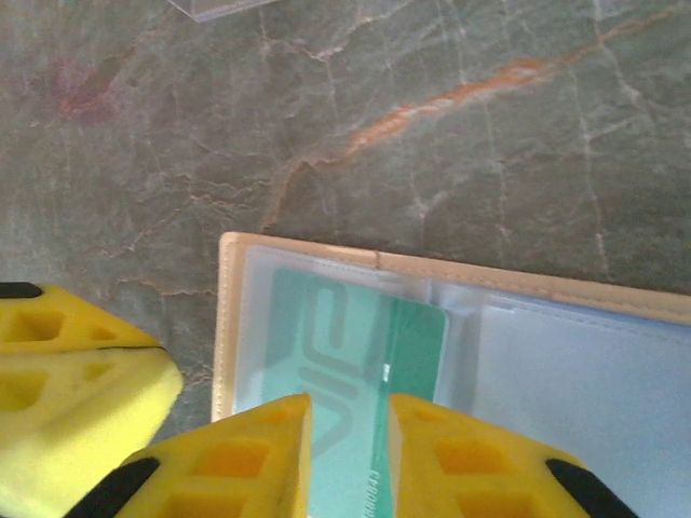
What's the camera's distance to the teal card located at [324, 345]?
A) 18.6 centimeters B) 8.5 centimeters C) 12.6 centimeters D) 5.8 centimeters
C
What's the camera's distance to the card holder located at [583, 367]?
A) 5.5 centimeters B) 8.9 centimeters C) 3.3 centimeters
B
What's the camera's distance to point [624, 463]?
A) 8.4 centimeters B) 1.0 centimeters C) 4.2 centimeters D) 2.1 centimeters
A
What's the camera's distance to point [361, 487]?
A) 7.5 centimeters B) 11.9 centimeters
B
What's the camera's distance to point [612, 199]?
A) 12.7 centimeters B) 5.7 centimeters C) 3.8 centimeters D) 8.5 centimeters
D
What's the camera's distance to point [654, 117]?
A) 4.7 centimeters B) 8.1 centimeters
B
